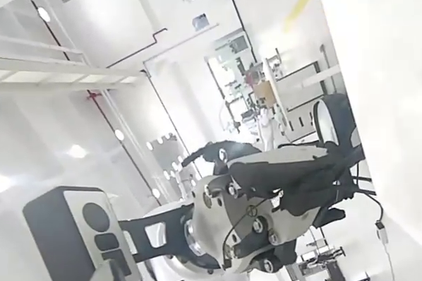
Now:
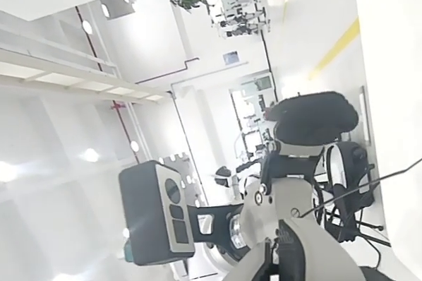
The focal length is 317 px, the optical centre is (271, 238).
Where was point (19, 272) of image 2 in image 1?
[33, 279]
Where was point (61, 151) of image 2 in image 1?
[47, 152]
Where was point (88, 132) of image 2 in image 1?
[69, 128]
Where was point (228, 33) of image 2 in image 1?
out of view
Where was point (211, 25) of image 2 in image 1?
out of view
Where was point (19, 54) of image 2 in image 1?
out of view
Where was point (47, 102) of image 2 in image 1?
[21, 103]
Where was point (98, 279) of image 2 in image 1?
hidden
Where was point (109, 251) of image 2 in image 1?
hidden
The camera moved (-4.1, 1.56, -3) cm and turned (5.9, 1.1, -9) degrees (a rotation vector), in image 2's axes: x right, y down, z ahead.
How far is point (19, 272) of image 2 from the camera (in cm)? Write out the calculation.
Same point in image 1: (33, 279)
Lens distortion: small
Corrected for the turn = (33, 279) rotated by (-5.9, -1.1, 9) degrees = (14, 274)
Shift in x = 14 - 19 = -5 px, too small to triangulate
Estimated depth ≈ 402.7 cm
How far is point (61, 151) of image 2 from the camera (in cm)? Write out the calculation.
Same point in image 1: (47, 152)
Lens distortion: small
Corrected for the turn = (47, 152) rotated by (-5.9, -1.1, 9) degrees = (58, 152)
Shift in x = 58 - 61 = -3 px, too small to triangulate
Estimated depth ≈ 499.6 cm
